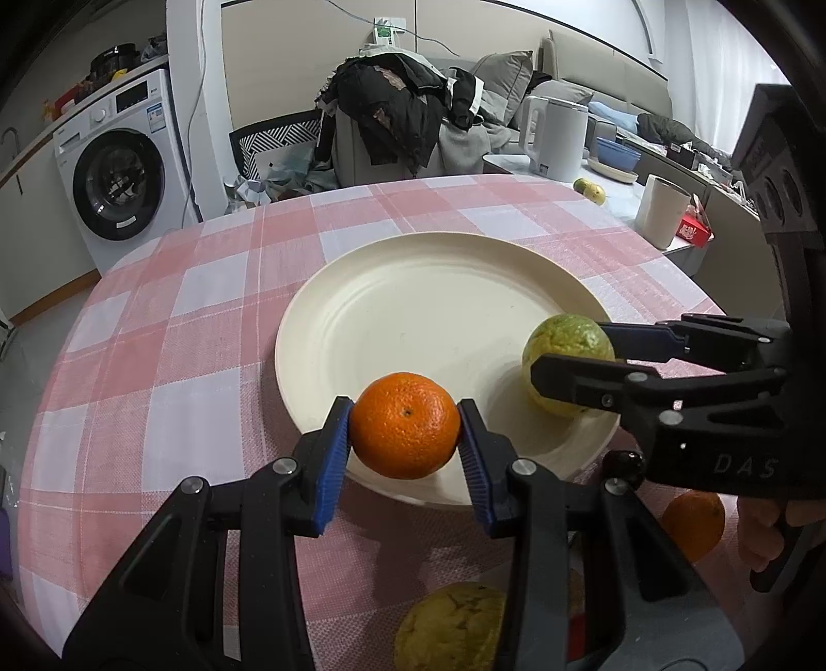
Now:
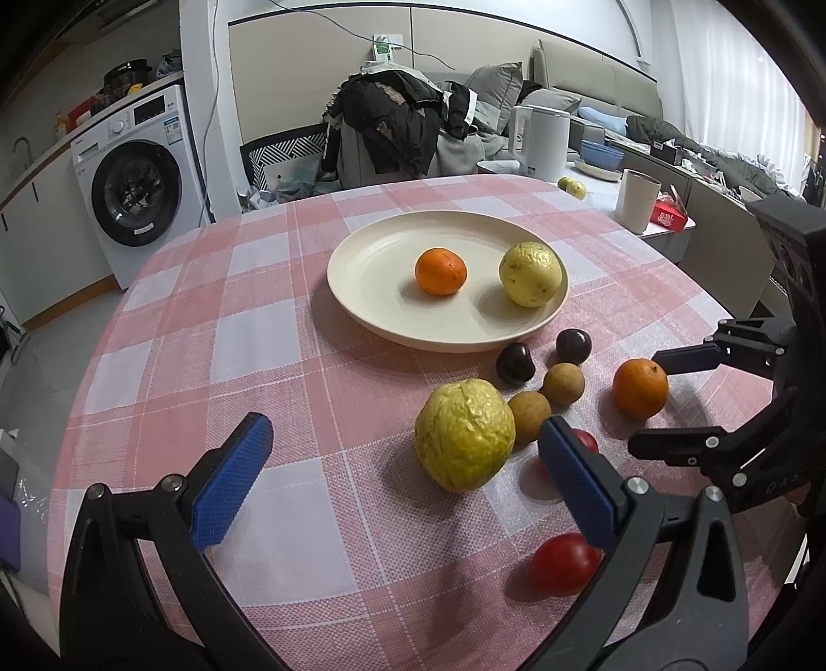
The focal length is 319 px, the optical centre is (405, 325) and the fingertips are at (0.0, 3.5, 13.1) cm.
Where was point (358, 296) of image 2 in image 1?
[322, 376]
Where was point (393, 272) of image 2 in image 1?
[376, 332]
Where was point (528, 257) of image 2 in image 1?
[569, 340]
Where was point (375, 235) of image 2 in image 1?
[352, 270]
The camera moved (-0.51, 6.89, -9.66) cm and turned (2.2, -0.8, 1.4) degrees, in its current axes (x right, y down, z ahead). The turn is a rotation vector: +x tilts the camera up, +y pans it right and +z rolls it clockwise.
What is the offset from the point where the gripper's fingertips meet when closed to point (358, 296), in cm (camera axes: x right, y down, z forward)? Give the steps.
Same point in image 1: (322, 376)
Lens distortion: small
With the camera's turn undone = (322, 376) rotated by (-2.2, 0.8, -1.4) degrees = (328, 390)
Disparity in y = 390 - 296 = 94 px
Pixels from centre = 390 - 325 = 65 px
Depth = (focal length · move down - pixels from centre · move ahead) / disparity = (319 · 6.89 - 65 · (-9.66)) / 94 = (2197.91 - (-627.9)) / 94 = 2825.81 / 94 = 30.1 cm
Right of the camera = (x - centre x) · depth / focal length = (358 - 405) · 30.1 / 319 = -4.4 cm
Down from the camera = (y - centre y) · depth / focal length = (296 - 325) · 30.1 / 319 = -2.7 cm
Offset = (right, down, depth) - fingertips = (-4.4, -2.7, 30.1) - (0.0, 3.5, 13.1) = (-4.4, -6.2, 17.0) cm
Would closing now pinch that exact spot? no
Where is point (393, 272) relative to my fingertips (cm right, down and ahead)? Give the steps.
Same point in image 1: (376, 332)
Lens distortion: small
With the camera's turn undone = (376, 332) rotated by (-2.2, 0.8, -1.4) degrees = (381, 345)
Disparity in y = 345 - 272 = 73 px
Pixels from centre = 345 - 325 = 20 px
Depth = (focal length · move down - pixels from centre · move ahead) / disparity = (319 · 6.89 - 20 · (-9.66)) / 73 = (2197.91 - (-193.2)) / 73 = 2391.11 / 73 = 32.8 cm
Right of the camera = (x - centre x) · depth / focal length = (393 - 405) · 32.8 / 319 = -1.2 cm
Down from the camera = (y - centre y) · depth / focal length = (272 - 325) · 32.8 / 319 = -5.4 cm
Offset = (right, down, depth) - fingertips = (-1.2, -5.4, 32.8) - (0.0, 3.5, 13.1) = (-1.2, -8.9, 19.7) cm
Would closing now pinch that exact spot? no
